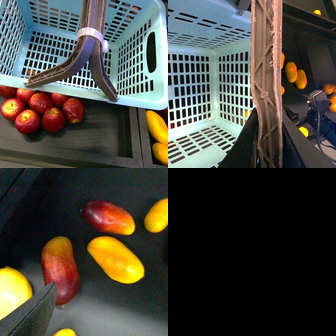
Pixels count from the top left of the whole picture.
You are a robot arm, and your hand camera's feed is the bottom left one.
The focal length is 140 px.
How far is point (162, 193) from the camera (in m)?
0.41
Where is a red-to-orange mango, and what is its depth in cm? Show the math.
Location: (109, 216)
Edge pixels: (104, 232), (111, 203)
Size in the image = sqrt((111 - 104)^2 + (232 - 203)^2) = 30 px
Real size: about 6.2 cm
Distance from the camera = focal length * real size / size in the image = 140 * 6.2 / 30 = 28.9 cm
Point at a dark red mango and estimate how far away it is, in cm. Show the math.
Location: (60, 269)
Edge pixels: (52, 238), (67, 303)
Size in the image = sqrt((67 - 52)^2 + (303 - 238)^2) = 67 px
Real size: about 11.5 cm
Distance from the camera = focal length * real size / size in the image = 140 * 11.5 / 67 = 24.0 cm
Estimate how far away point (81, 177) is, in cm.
35.6
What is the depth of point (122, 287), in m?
0.28
